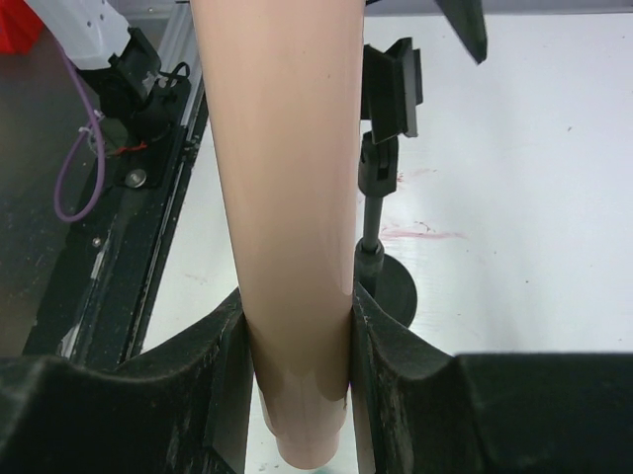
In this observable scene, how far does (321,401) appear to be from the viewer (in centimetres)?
12.1

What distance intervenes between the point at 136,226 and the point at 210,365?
19.11 inches

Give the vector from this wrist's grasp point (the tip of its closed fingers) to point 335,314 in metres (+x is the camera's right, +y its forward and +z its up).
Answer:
(0.011, -0.045, -0.001)

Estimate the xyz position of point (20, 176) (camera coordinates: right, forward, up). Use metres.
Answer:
(-0.440, 0.564, 0.093)

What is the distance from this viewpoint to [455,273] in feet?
1.45

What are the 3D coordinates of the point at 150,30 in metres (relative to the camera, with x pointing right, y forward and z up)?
(-0.295, 0.673, 0.367)

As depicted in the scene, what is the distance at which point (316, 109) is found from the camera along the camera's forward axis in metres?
0.07

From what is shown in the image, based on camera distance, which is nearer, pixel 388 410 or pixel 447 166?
pixel 388 410

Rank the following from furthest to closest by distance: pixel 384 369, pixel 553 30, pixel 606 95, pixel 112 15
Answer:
pixel 553 30 → pixel 606 95 → pixel 112 15 → pixel 384 369

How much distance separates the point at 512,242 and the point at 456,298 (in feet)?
0.32

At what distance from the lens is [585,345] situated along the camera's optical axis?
0.40 m

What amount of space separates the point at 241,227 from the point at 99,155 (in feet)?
1.70

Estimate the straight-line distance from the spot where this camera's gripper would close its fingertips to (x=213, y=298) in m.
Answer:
0.34

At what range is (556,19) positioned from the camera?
1.927 ft

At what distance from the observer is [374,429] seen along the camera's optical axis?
76 mm

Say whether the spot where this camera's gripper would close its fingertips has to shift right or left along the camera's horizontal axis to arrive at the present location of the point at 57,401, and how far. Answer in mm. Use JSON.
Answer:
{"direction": "left", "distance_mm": 19}

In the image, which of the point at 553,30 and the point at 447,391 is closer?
the point at 447,391

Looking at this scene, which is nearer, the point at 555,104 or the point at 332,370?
the point at 332,370

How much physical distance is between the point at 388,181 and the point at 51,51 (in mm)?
744

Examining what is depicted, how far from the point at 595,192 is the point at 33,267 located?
715mm

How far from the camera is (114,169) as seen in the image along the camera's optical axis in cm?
55.2

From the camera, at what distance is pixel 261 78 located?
69 mm

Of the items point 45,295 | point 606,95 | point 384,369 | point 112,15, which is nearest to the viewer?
point 384,369

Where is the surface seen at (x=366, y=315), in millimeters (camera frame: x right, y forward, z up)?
(13, 106, -21)

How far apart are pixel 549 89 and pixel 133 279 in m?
0.61

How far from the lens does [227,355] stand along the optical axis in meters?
0.09

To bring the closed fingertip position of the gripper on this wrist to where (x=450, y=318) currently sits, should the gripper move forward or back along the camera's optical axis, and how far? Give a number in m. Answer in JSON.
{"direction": "forward", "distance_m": 0.272}
